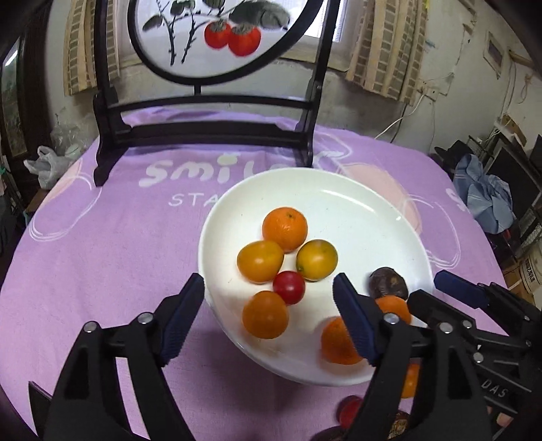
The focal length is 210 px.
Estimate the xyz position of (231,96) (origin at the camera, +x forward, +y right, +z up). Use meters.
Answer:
(0.254, -0.052, 0.181)

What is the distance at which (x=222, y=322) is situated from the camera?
0.440 feet

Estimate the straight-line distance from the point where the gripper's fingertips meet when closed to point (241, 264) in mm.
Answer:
47

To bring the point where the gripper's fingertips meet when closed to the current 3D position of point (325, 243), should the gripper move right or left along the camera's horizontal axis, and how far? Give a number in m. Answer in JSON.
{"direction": "right", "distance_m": 0.053}

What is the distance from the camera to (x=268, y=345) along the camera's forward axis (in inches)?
5.71

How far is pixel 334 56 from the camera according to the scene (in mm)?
641

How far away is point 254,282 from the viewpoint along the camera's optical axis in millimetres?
188

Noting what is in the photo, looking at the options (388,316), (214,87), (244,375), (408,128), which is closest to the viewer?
(388,316)

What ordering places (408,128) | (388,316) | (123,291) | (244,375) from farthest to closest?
(408,128) > (123,291) > (244,375) > (388,316)

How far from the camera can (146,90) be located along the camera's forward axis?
700 mm

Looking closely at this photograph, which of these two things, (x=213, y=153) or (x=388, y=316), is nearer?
(x=388, y=316)

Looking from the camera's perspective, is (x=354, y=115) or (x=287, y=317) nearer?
(x=287, y=317)

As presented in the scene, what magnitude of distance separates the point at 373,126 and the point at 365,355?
1108 mm

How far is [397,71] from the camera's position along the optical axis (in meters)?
0.532

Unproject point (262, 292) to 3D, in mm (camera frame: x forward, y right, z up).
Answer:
(154, -4, -52)

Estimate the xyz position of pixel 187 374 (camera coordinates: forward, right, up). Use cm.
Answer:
(12.9, -6.6, -12.3)

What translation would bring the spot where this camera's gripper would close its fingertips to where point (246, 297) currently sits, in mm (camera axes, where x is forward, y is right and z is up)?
(46, -18, -31)

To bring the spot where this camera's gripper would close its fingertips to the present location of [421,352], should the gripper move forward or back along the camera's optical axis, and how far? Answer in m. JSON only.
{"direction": "back", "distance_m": 0.076}

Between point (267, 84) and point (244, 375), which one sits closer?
point (244, 375)

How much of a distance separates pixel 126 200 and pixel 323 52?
1.105ft

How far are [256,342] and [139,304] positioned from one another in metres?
0.115

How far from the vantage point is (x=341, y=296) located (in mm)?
100

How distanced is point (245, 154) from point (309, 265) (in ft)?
0.736

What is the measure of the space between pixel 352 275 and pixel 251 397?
0.513ft

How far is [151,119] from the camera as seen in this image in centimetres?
36.8

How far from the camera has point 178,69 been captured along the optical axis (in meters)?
0.222

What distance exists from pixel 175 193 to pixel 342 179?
22.8cm
